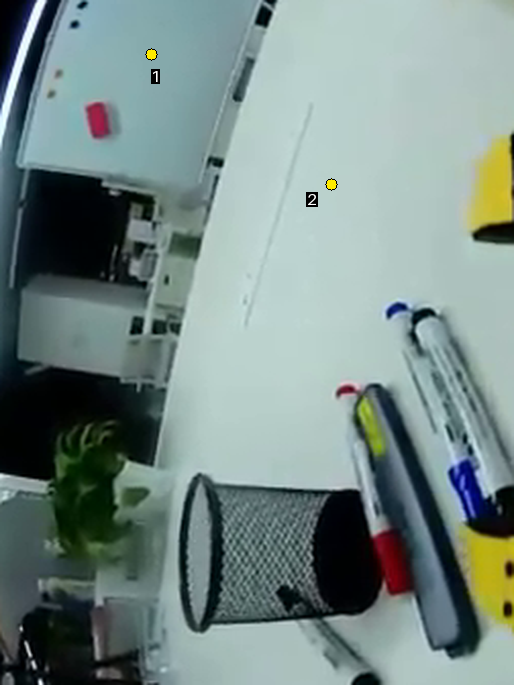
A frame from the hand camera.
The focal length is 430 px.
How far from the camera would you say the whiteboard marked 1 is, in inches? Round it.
40
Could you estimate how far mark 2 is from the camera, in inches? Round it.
15
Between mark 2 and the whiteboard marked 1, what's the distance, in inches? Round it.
40
